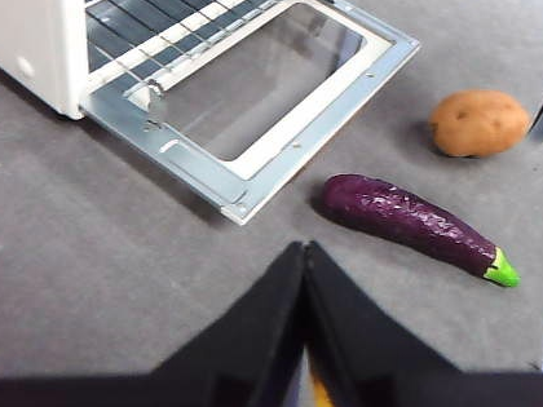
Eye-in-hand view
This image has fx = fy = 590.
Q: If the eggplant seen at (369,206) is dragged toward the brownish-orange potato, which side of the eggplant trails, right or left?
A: left
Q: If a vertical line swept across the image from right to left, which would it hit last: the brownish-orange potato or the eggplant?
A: the eggplant
